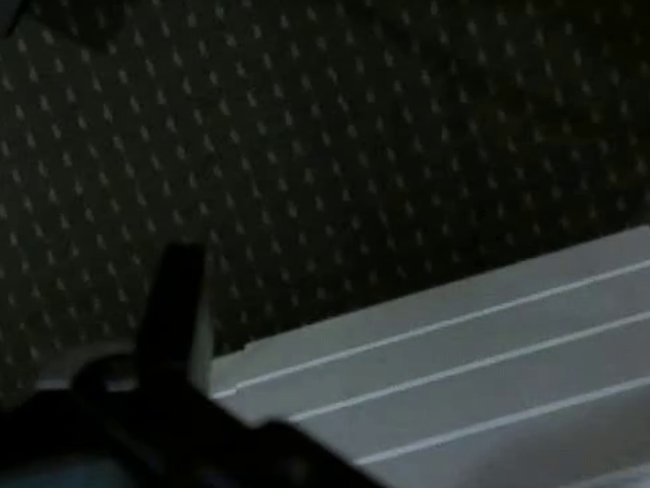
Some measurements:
The direct distance between the white radiator at column 504, row 371 and pixel column 441, row 371 works out to forty-three millimetres.
The range from the camera to the white radiator at column 504, row 371 is five hundred eighty millimetres.
In camera coordinates, pixel column 403, row 266 has a depth of nine hundred thirty-seven millimetres.
